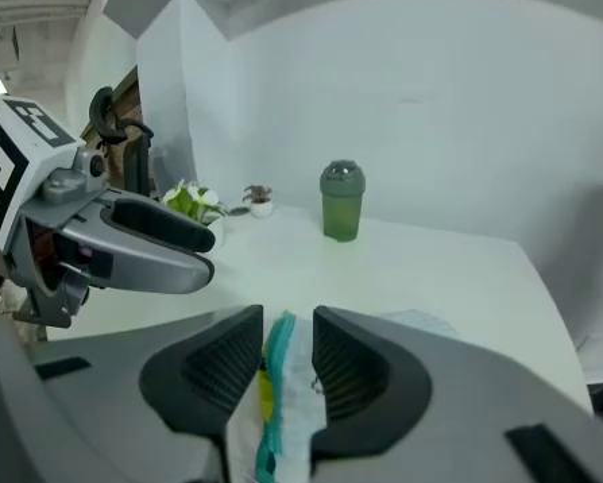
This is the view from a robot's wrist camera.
Input: If you stretched a string from pixel (212, 135) straight to pixel (433, 93), how long would it be? Give it in m.
Output: 0.654 metres
Input: Could you estimate how much farther pixel (433, 93) is from the camera than pixel (161, 238)? Give it in m.
Output: Looks like 0.186 metres.
Input: how far behind pixel (252, 250), depth-wise, is pixel (394, 212)? Give it in m.
Output: About 0.132 metres.
Input: Can you measure pixel (252, 250) to pixel (309, 212)? Give it in m.
Output: About 0.212 metres apart.
Input: How much distance lies between pixel (394, 212) and pixel (161, 238), point to point? Give it in m.
Output: They're about 0.542 metres apart.
Input: Give me the depth of pixel (309, 212). Give it in m.
Output: Pixel (309, 212) sits about 0.549 metres away.
Input: From where this photo was taken, how far away is pixel (212, 135)? Give it in m.
Output: That's 0.583 metres.
